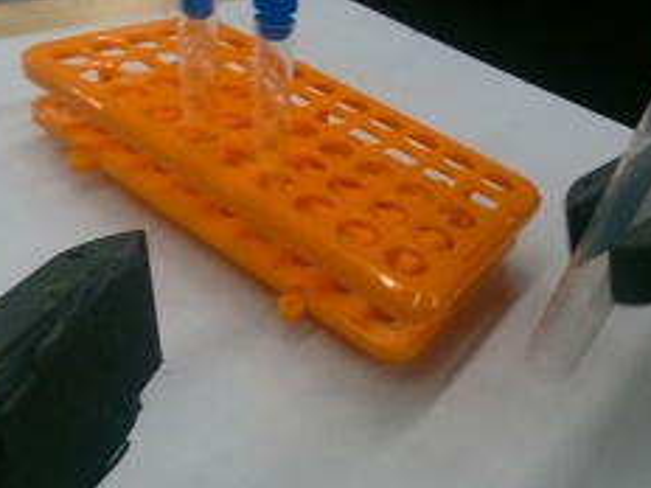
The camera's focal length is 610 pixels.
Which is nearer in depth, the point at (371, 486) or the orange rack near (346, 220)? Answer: It looks like the point at (371, 486) is nearer.
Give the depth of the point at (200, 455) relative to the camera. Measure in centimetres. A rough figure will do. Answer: Roughly 21 centimetres.
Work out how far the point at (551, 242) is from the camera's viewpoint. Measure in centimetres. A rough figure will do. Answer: Looks like 35 centimetres.
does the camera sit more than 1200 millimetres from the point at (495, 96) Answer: No
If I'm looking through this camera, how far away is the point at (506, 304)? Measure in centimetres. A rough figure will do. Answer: Maybe 30 centimetres.
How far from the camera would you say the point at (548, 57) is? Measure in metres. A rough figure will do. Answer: The depth is 1.09 metres.
